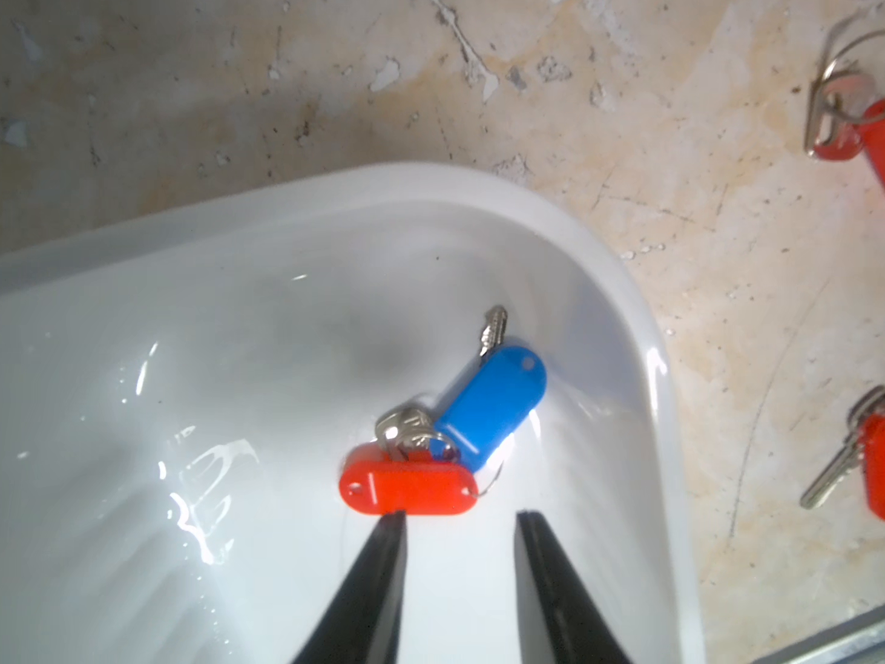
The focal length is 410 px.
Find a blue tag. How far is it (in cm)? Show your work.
Pixel: (504, 390)
Edges: (458, 447), (534, 354)
Size in pixels = √((534 - 458)² + (447 - 354)²) = 120 px
True size ≈ 3.8 cm
Depth = focal length × true size / size in pixels = 410 × 3.8 / 120 = 13.0 cm
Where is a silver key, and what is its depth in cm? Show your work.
Pixel: (496, 317)
Edges: (489, 354), (497, 305)
Size in pixels = √((497 - 489)² + (354 - 305)²) = 50 px
True size ≈ 1.6 cm
Depth = focal length × true size / size in pixels = 410 × 1.6 / 50 = 13.1 cm
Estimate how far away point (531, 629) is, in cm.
7.8
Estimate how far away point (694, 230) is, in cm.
13.7
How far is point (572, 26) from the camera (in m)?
0.123
